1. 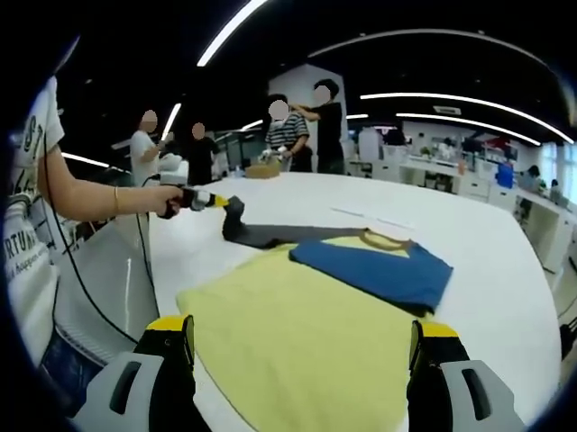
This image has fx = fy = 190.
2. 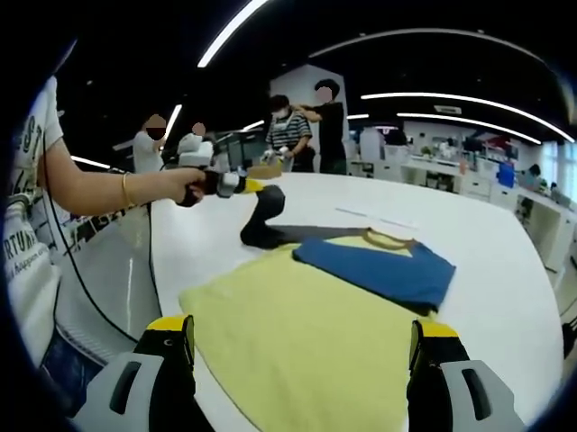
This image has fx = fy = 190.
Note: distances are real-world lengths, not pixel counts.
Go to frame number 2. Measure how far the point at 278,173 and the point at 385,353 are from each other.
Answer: 1419mm
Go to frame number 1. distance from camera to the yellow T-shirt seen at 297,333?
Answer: 218mm
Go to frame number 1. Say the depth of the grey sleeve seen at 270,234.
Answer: 486mm
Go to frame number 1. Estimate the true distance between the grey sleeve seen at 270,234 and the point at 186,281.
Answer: 240mm
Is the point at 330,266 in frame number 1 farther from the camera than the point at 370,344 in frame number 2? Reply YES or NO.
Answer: YES
